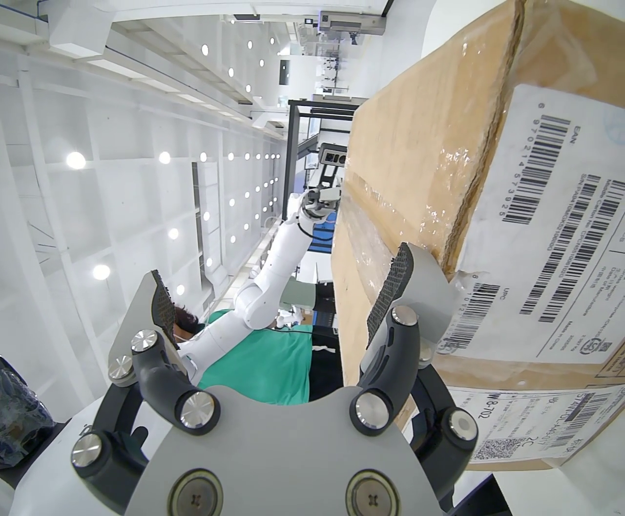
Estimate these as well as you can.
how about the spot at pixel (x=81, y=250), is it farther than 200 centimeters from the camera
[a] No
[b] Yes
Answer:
b
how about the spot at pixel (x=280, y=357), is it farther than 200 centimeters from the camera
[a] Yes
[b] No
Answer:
b
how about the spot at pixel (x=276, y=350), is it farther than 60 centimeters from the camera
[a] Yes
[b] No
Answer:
a
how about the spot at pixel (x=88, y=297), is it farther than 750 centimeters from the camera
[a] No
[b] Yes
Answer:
a
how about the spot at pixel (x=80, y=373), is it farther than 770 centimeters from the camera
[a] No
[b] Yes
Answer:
a
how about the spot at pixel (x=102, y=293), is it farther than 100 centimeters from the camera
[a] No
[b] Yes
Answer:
b
